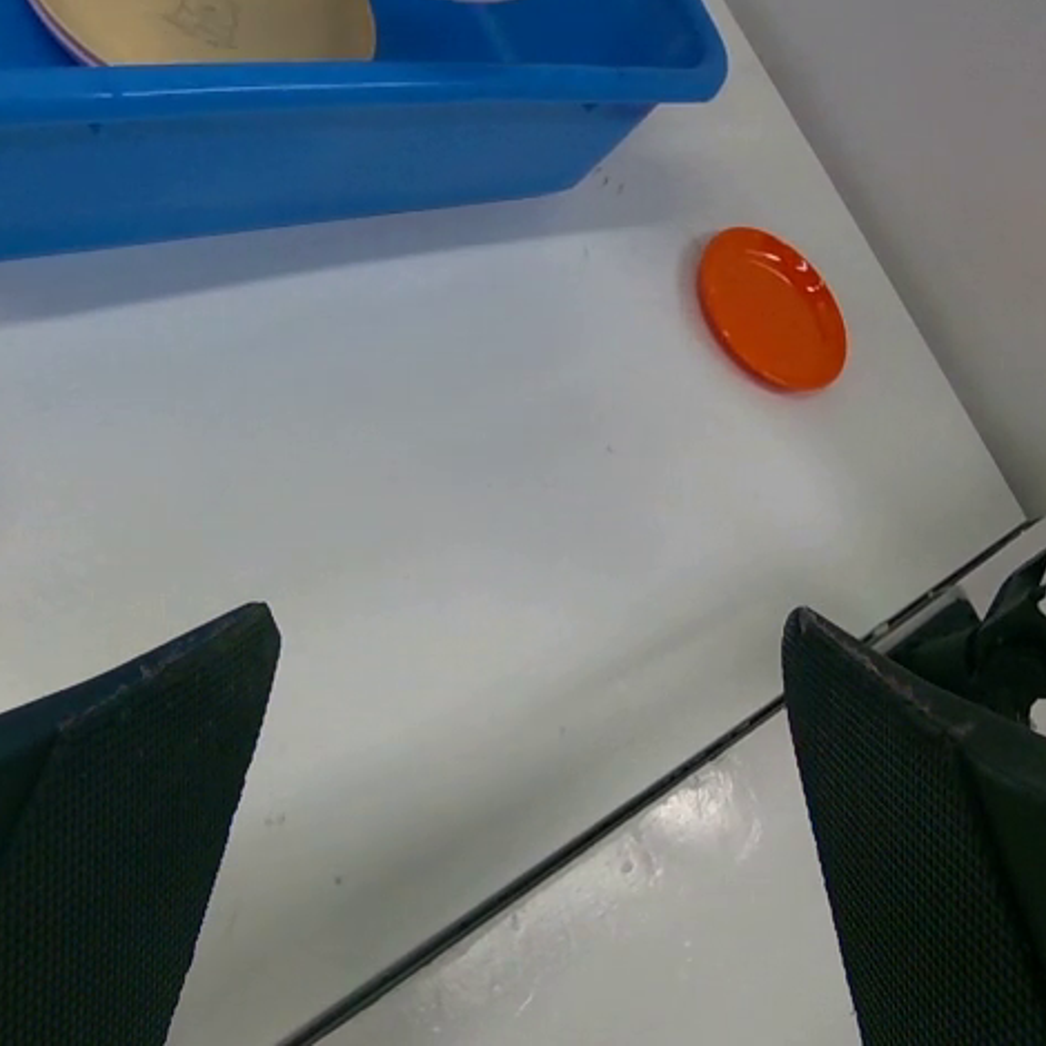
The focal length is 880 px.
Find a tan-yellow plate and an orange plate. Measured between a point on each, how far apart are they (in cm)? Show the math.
Tan-yellow plate: at (121, 21), depth ≈ 48.2 cm
Orange plate: at (768, 306), depth ≈ 71.0 cm
Offset across the image ≈ 42.8 cm
Depth offset = 71.0 − 48.2 = 22.8 cm
Total distance = √(offset across the image² + depth offset²) = √(42.8² + 22.8²) = 48.5 cm
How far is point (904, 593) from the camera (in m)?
0.677
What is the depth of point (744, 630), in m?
0.580
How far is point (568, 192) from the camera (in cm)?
65.0
